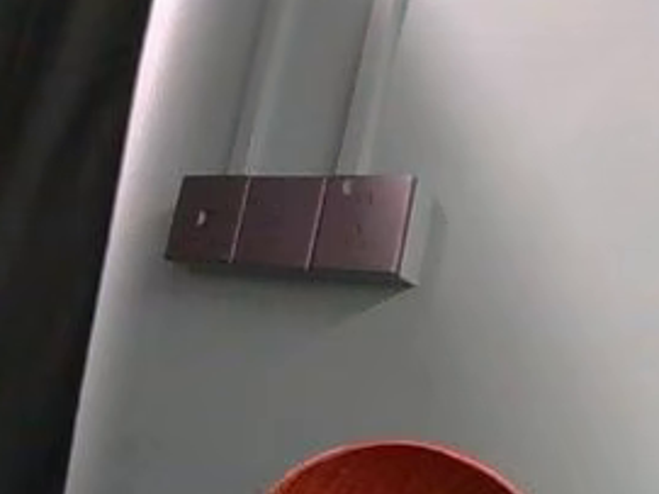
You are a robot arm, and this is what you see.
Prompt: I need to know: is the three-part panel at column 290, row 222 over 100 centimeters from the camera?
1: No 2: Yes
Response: 1

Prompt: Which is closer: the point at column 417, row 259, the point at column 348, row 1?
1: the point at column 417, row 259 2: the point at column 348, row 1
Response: 1

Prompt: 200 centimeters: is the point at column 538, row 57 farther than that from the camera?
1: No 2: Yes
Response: 1

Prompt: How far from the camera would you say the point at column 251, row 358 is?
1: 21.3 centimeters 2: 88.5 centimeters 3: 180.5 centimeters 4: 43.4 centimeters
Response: 2

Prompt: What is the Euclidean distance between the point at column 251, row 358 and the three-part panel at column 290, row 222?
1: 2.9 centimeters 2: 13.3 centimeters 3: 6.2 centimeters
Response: 2

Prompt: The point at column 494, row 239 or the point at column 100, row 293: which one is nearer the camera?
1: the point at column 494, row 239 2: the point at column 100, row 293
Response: 1

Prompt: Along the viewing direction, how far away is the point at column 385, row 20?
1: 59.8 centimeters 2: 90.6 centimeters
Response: 2

